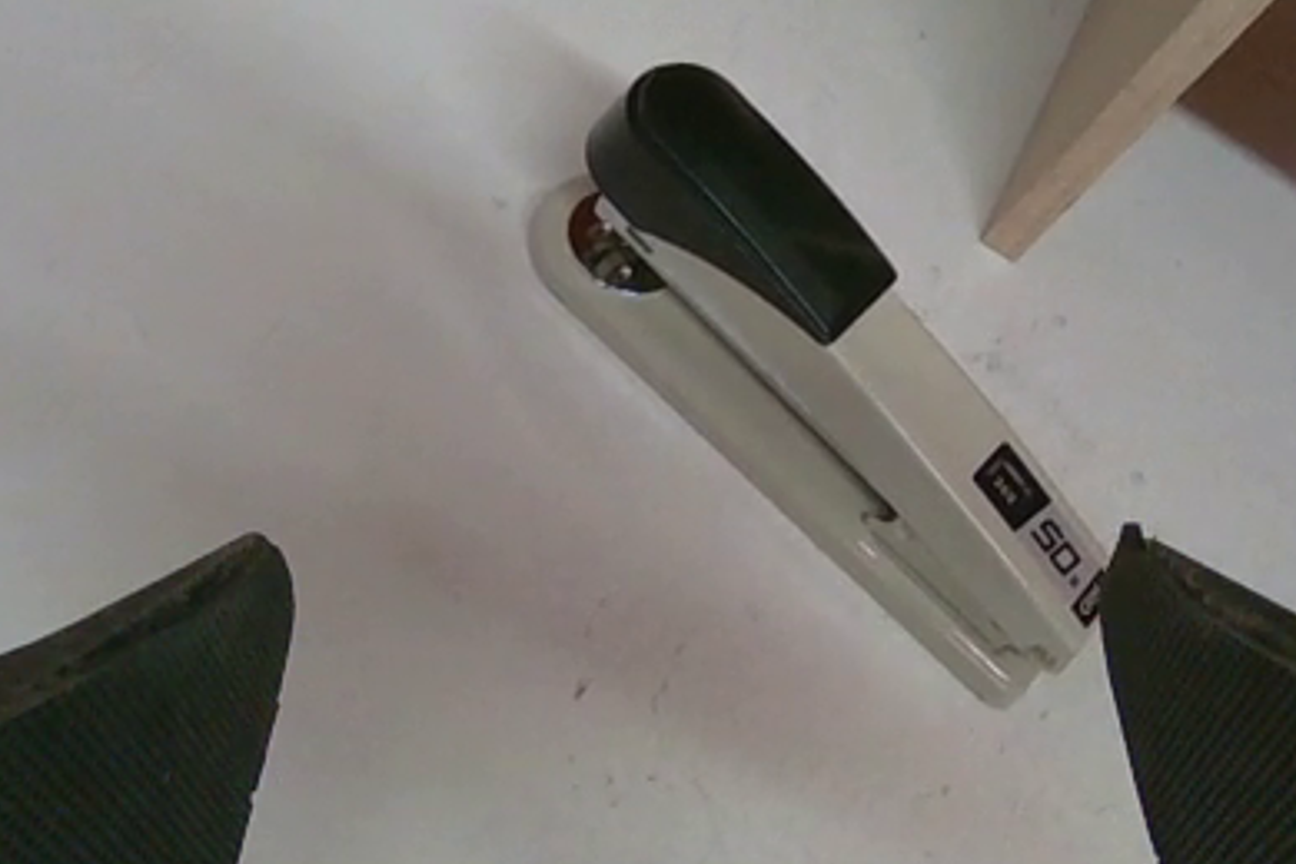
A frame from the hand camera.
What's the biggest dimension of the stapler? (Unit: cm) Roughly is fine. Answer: Roughly 14 cm
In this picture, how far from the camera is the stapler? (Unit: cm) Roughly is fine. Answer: Roughly 26 cm
